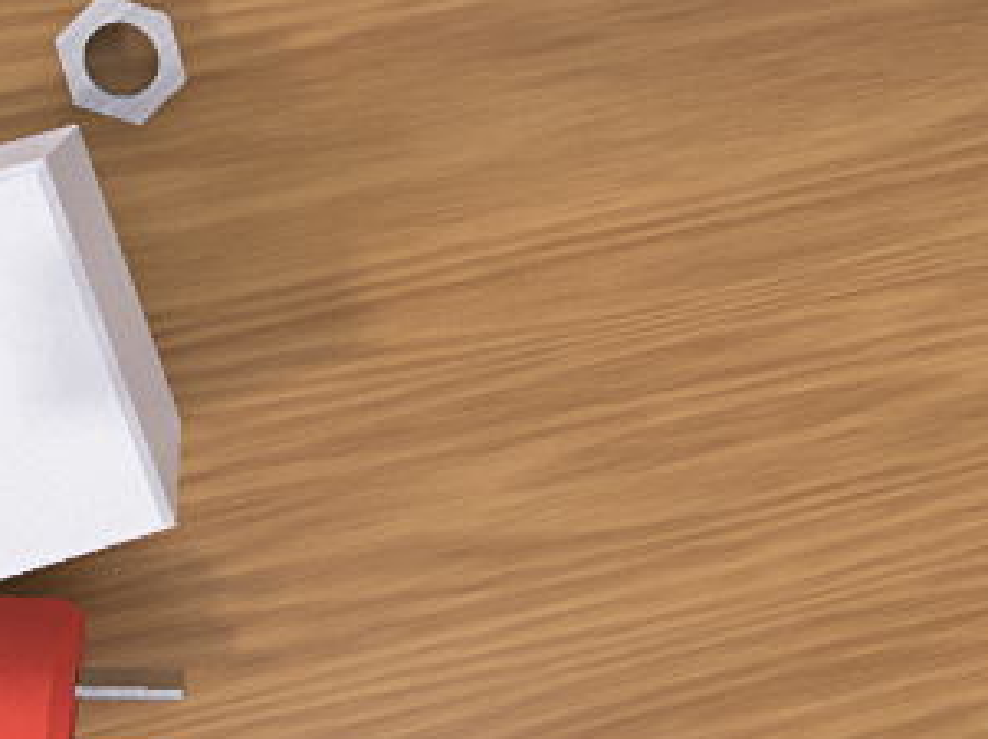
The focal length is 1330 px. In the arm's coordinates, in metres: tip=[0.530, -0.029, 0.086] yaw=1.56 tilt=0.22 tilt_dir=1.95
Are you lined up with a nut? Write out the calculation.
Nut: at (83, 77)
Where the gripper would land: (286, 340)
Offset right in the picture ≈ -0.027 m
Offset up in the picture ≈ 0.042 m
Picture right, in the arm's axes = (cos(yaw), sin(yaw)) = (cos(1.56), sin(1.56)) = (0.011, 1.000)
Picture up, in the arm's axes = (-sin(yaw), cos(yaw)) = (-1.000, 0.011)
Move = offset right × picture right + offset up × picture up = -0.027 × (0.011, 1.000) + 0.042 × (-1.000, 0.011) = (-0.042, -0.027) m
Goal = tip + move = (0.530, -0.029) + (-0.042, -0.027) = (0.488, -0.056) m
Length of the move = √((-0.042)² + (-0.027)²) = 0.050 m
Lined up (within 0.02 m)? 0.050 ≥ 0.02, so no
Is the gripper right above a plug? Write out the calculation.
Plug: at (4, 707)
Where the gripper would land: (286, 340)
Offset right in the picture ≈ -0.044 m
Offset up in the picture ≈ -0.042 m
Picture right, in the arm's axes = (cos(yaw), sin(yaw)) = (cos(1.56), sin(1.56)) = (0.011, 1.000)
Picture up, in the arm's axes = (-sin(yaw), cos(yaw)) = (-1.000, 0.011)
Move = offset right × picture right + offset up × picture up = -0.044 × (0.011, 1.000) + (-0.042) × (-1.000, 0.011) = (0.042, -0.044) m
Goal = tip + move = (0.530, -0.029) + (0.042, -0.044) = (0.572, -0.073) m
Length of the move = √(0.042² + (-0.044)²) = 0.061 m
Lined up (within 0.02 m)? 0.061 ≥ 0.02, so no
